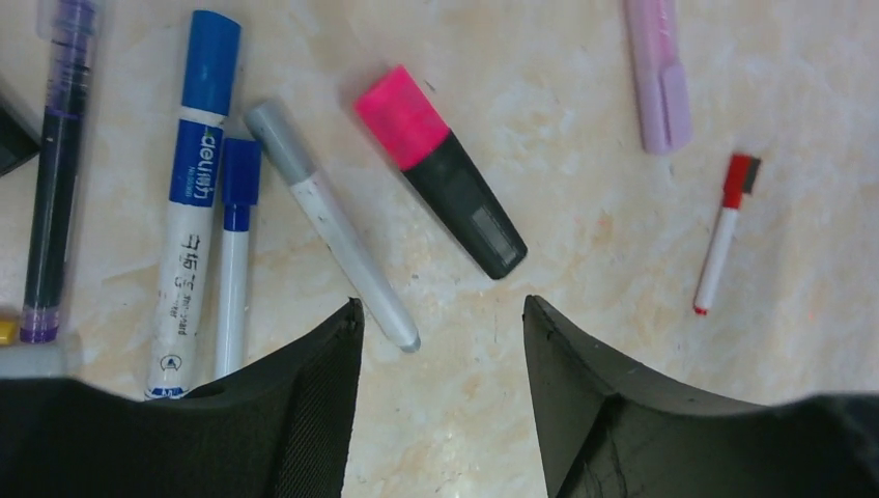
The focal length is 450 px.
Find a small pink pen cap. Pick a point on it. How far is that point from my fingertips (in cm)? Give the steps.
Where the fingertips would meet: at (446, 307), depth ≈ 14.9 cm
Small pink pen cap: at (660, 78), depth ≈ 22.3 cm
Ahead = object depth - fingertip depth = 22.3 - 14.9 = 7.4 cm
Right of the fingertips ≈ 10.7 cm
Down from the fingertips ≈ -10.5 cm
Total distance = sqrt(ahead^2 + right^2 + down^2) = sqrt(7.4^2 + 10.7^2 + (-10.5)^2) = 16.7 cm
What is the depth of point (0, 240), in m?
0.145
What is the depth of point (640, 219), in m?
0.260
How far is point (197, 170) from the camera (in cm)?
15.1
